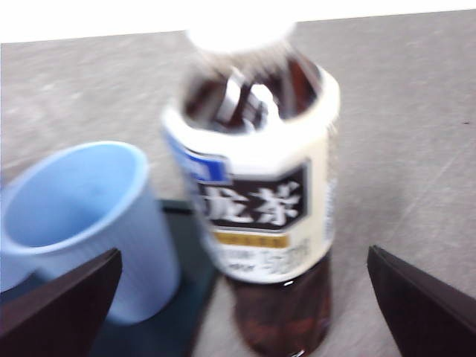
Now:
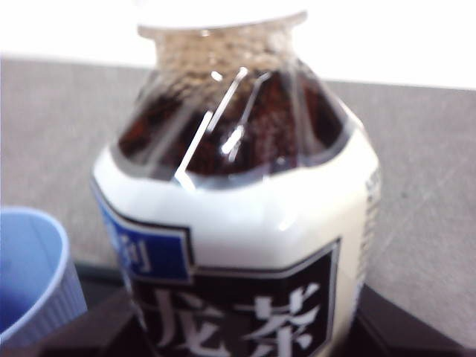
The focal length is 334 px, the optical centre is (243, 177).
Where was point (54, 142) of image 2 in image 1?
[127, 105]
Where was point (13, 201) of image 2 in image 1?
hidden
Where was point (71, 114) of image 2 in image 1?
[138, 81]
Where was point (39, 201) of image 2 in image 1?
hidden
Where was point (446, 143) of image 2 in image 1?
out of view
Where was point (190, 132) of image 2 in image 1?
moved
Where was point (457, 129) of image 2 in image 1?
out of view
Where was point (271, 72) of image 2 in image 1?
moved
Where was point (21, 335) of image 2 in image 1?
[117, 225]
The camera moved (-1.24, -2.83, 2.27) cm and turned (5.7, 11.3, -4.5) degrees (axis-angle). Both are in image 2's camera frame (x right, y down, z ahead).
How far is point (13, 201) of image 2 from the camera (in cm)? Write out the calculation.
Match in image 1: hidden, so can't triangulate
Depth by eye: about 34.0 cm
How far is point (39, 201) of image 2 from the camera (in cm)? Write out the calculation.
Match in image 1: hidden, so can't triangulate
Depth by eye: about 34.2 cm
